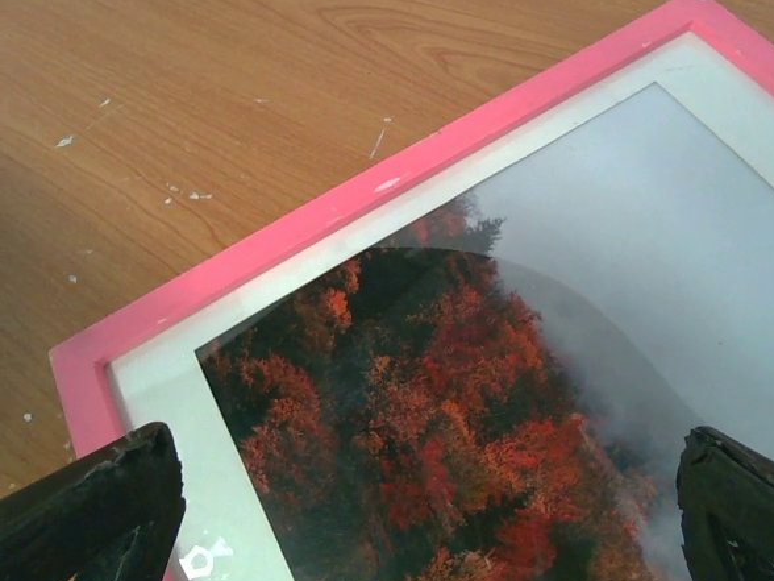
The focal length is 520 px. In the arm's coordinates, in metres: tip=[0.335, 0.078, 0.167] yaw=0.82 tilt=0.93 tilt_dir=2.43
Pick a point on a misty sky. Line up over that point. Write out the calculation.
Misty sky: pixel (619, 332)
Where the gripper would land: (449, 487)
Offset right in the image ~ 0.085 m
Offset up in the image ~ 0.069 m
Image right, in the arm's axes = (cos(yaw), sin(yaw)) = (cos(0.82), sin(0.82)) = (0.682, 0.731)
Image up, in the arm's axes = (-sin(yaw), cos(yaw)) = (-0.731, 0.682)
Move = offset right * image right + offset up * image up = 0.085 * (0.682, 0.731) + 0.069 * (-0.731, 0.682) = (0.008, 0.109) m
Goal = tip + move = (0.335, 0.078) + (0.008, 0.109) = (0.343, 0.187) m
Distance to move = sqrt(0.008**2 + 0.109**2) = 0.109 m
Lined up already (within 0.02 m)? 0.109 >= 0.02, so no
